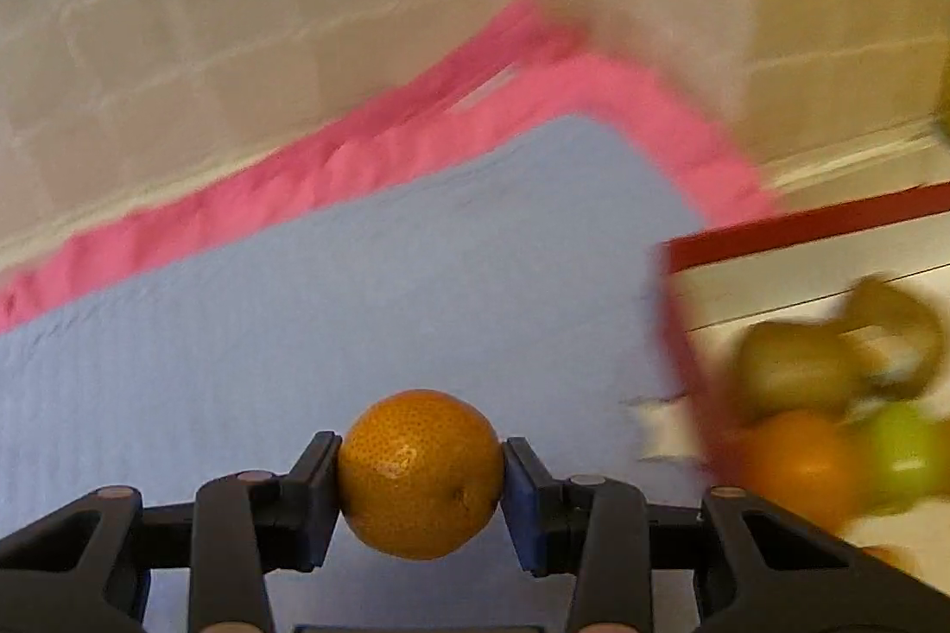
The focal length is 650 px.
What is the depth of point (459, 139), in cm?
45.9
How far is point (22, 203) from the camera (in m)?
0.43
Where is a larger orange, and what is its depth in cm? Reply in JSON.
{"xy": [422, 458], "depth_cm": 11.7}
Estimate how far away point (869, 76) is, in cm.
35.2
